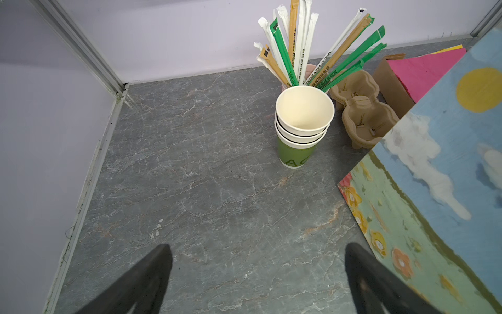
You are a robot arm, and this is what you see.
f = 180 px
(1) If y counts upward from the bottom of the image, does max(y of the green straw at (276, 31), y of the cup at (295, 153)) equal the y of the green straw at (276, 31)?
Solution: yes
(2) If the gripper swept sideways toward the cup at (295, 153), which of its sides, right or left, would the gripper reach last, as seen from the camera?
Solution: right
